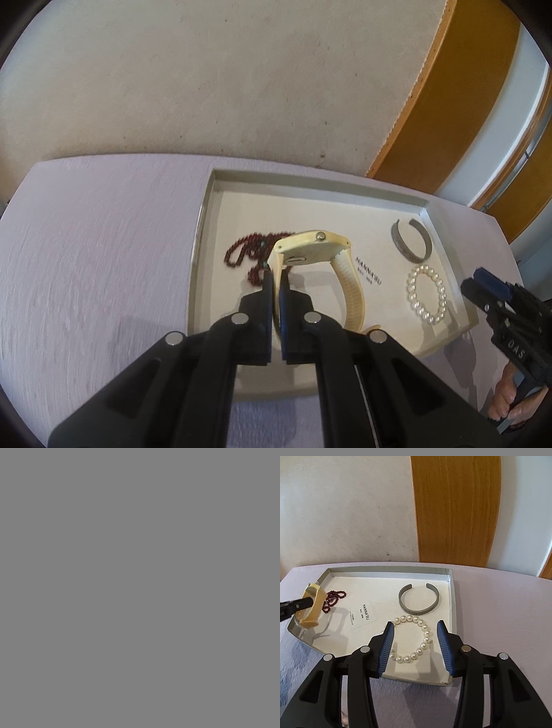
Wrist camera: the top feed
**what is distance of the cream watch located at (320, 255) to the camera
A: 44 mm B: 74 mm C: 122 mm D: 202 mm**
C

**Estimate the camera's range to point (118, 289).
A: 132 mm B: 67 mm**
A

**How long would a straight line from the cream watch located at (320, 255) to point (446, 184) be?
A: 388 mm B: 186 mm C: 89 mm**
A

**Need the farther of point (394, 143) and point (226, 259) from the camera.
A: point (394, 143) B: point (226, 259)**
A

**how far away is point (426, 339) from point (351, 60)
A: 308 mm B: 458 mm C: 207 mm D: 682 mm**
A

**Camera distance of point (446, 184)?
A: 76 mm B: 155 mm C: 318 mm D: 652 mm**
C

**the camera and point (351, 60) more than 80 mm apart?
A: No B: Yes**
B

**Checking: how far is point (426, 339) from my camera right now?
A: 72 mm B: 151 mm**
B

